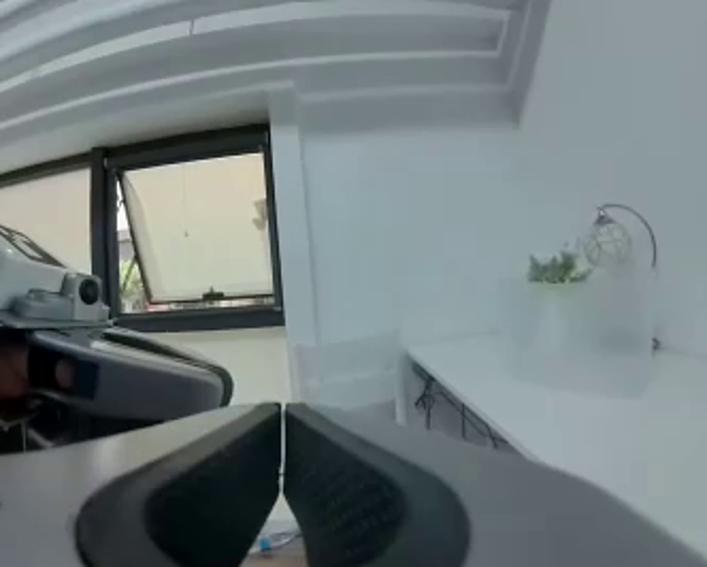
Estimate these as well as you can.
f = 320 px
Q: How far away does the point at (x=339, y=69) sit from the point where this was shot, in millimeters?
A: It's roughly 1135mm from the lens.
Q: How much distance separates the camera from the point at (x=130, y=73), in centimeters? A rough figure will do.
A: 97cm from the camera.
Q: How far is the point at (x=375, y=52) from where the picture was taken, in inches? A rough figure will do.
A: The point at (x=375, y=52) sits about 45in away.
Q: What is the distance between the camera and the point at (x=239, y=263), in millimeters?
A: It's about 1375mm away.
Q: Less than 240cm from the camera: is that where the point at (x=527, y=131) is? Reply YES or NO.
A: YES
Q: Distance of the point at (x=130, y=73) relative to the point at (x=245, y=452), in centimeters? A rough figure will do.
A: Roughly 156cm in a straight line.
